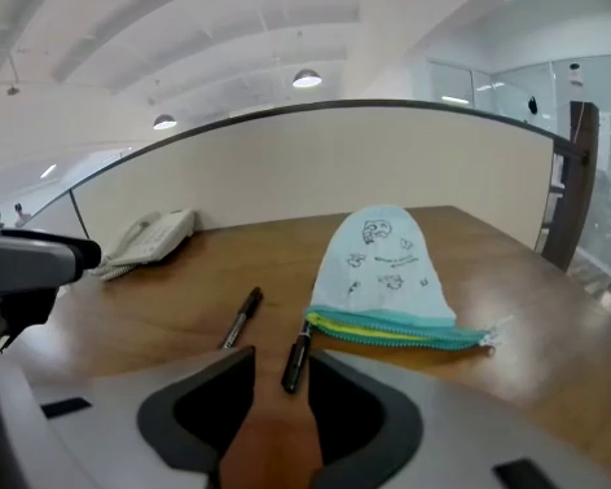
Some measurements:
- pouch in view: yes
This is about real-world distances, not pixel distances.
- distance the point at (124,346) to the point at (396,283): 30.9 cm
